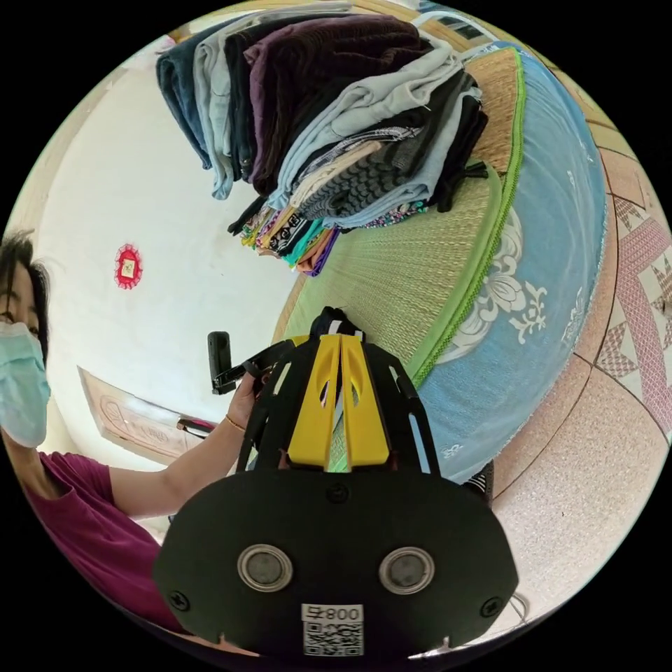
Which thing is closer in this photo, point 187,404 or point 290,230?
point 290,230

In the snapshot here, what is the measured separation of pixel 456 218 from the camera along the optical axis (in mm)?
199

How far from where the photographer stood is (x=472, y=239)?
0.173 meters

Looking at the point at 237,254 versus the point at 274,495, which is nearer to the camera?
the point at 274,495

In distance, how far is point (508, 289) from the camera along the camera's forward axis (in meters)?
0.155

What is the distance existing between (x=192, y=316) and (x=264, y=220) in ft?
3.316

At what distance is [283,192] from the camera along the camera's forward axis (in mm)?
454

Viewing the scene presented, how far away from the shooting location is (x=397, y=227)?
0.339 metres

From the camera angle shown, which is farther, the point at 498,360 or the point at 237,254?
the point at 237,254

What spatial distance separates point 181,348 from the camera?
1279 millimetres

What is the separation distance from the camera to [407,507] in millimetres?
41

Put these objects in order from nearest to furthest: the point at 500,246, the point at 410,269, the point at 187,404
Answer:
the point at 500,246 → the point at 410,269 → the point at 187,404

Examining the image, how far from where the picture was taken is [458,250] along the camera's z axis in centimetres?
19.2

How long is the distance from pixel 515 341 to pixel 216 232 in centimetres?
147.9

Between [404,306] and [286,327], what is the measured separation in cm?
90.2

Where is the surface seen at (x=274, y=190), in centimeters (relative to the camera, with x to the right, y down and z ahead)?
(-19.1, -44.6, 46.3)

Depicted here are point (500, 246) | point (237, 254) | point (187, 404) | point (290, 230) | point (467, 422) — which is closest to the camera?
point (500, 246)

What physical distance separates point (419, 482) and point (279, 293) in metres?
1.412

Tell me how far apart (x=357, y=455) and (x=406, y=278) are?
27.3 centimetres

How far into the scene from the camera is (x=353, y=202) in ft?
1.126

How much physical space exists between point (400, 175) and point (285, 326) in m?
0.999

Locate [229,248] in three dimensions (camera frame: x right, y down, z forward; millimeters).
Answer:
(-717, -616, 1096)

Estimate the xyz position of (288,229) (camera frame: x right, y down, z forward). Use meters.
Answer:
(-0.199, -0.448, 0.695)
